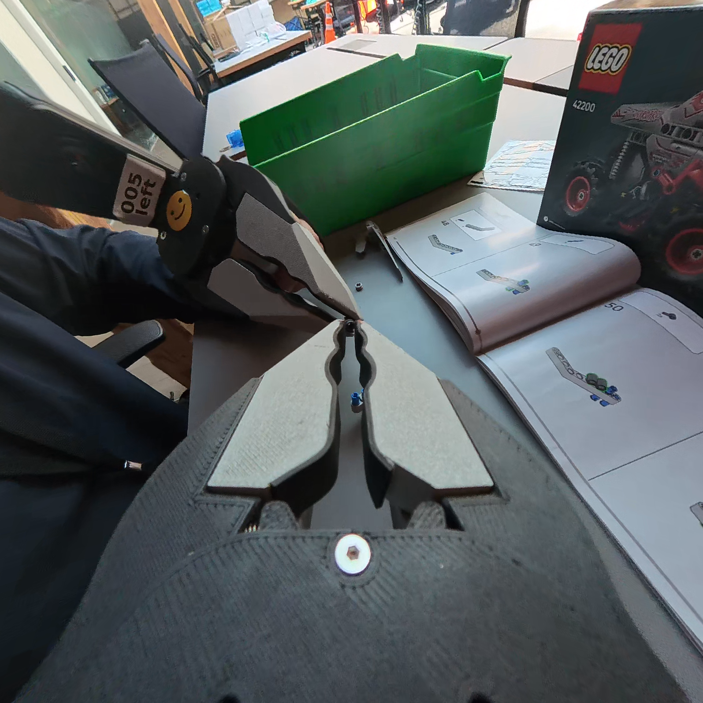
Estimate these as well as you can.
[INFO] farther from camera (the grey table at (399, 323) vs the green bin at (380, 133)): the green bin
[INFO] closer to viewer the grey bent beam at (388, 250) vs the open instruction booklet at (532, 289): the open instruction booklet
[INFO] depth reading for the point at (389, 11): 360.3 cm
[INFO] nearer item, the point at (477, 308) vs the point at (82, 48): the point at (477, 308)
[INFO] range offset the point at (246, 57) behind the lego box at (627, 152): 202.9 cm
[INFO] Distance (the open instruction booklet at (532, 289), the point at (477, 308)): 4.0 cm
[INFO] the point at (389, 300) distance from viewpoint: 27.8 cm
